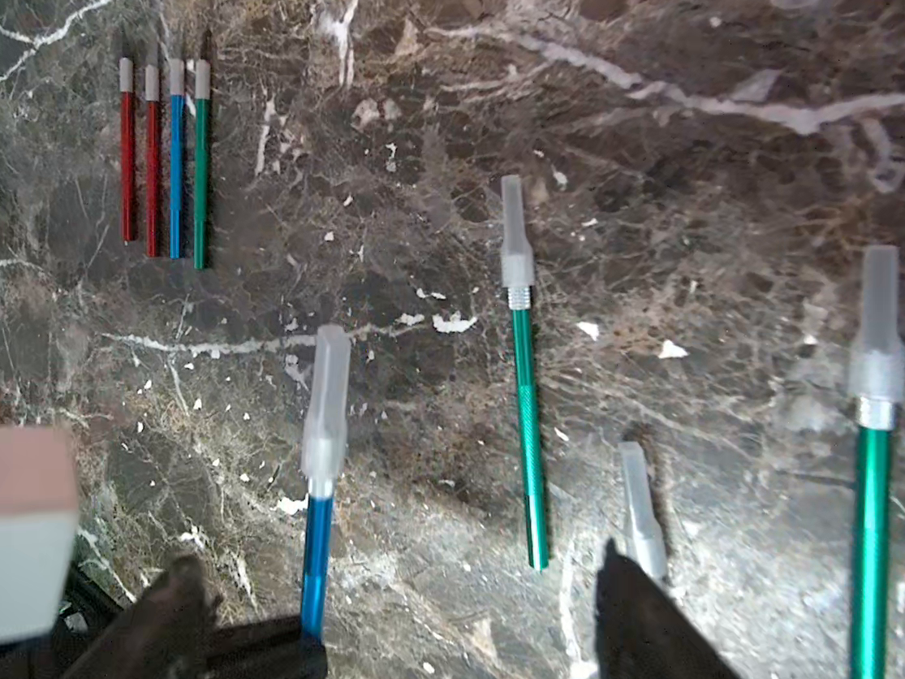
How far away from the fingertips is the translucent protective cap seen at <513, 249> (inches)? 5.4 in
